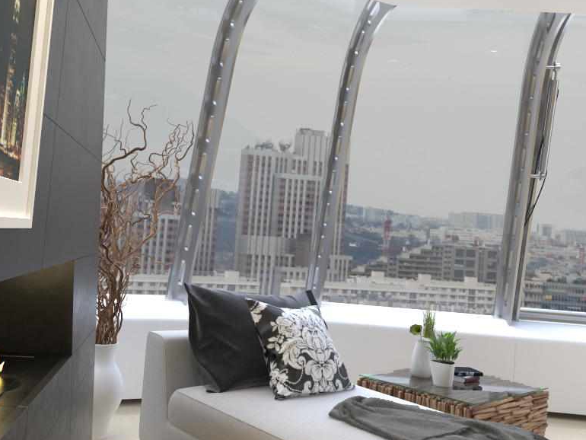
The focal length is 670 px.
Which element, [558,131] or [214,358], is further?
[558,131]

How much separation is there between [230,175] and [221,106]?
692mm

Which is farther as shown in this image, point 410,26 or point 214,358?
point 410,26

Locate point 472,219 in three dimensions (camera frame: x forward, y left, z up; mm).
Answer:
(5924, -1572, 5)

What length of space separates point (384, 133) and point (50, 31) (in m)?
4.34

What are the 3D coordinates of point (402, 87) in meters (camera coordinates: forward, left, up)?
(5.68, -0.92, 1.12)

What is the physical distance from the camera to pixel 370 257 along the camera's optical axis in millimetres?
6088

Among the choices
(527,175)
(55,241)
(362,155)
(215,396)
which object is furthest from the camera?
(362,155)

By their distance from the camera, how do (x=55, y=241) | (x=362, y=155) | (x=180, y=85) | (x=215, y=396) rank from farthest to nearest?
(x=362, y=155)
(x=180, y=85)
(x=215, y=396)
(x=55, y=241)

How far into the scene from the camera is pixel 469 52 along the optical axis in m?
5.51

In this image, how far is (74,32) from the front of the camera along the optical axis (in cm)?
218

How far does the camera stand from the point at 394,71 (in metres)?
5.64

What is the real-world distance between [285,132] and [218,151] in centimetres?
60

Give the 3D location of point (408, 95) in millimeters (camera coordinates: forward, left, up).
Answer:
(5700, -978, 1056)

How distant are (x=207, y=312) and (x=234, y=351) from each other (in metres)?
0.27

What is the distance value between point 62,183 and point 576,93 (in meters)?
4.69

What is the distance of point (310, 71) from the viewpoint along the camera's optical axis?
5.53m

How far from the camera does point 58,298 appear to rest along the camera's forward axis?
8.75 ft

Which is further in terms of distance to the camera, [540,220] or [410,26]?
[540,220]

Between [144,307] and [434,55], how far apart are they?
309 centimetres

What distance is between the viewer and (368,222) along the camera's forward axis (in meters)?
6.01

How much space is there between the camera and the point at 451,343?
4471mm

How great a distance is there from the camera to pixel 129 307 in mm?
5102
